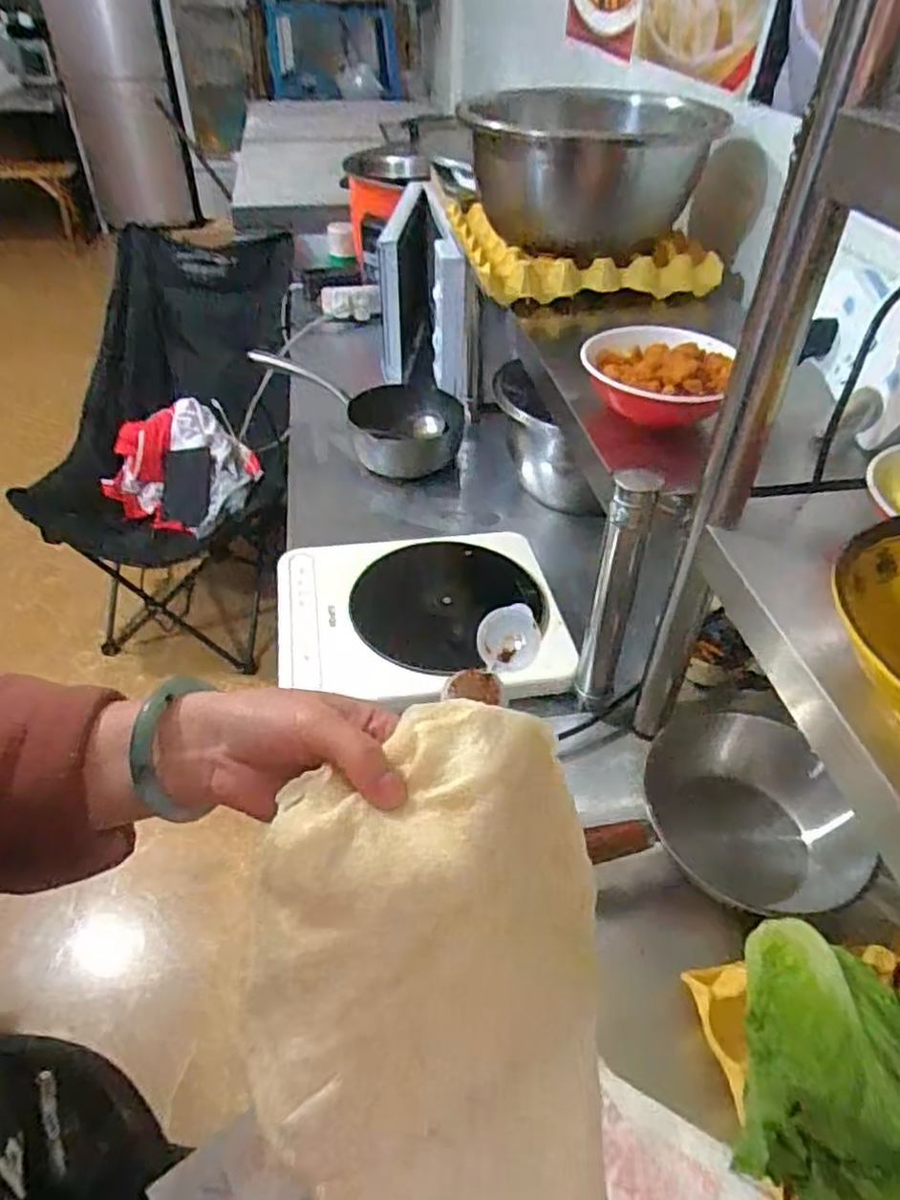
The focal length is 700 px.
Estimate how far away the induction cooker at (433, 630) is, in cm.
80.2
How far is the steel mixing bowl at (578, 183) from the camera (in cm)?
88.7
